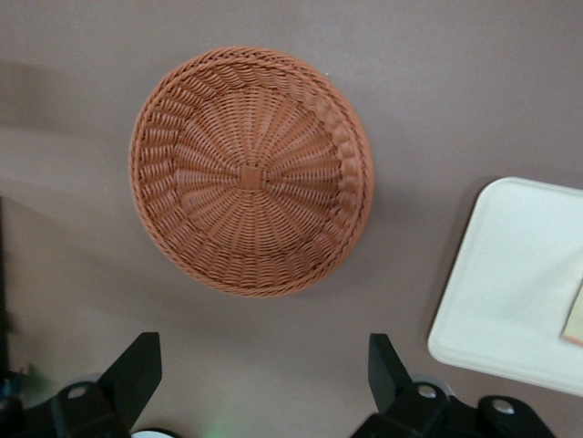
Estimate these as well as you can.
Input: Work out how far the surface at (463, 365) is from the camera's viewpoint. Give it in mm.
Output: 493
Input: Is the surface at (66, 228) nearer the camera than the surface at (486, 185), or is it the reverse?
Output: surface at (486, 185)
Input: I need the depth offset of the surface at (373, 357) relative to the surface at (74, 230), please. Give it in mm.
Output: -392
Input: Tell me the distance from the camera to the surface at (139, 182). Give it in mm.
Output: 434
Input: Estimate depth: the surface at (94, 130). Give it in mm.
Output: 476
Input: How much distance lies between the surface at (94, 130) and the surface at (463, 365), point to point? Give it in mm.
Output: 603
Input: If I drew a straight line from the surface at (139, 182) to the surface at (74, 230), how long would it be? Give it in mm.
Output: 179
